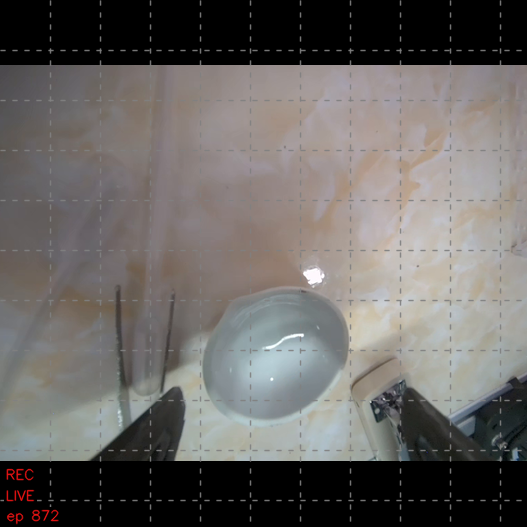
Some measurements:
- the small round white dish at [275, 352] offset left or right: Left by 0.6 centimetres.
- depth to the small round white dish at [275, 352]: 12.0 centimetres.
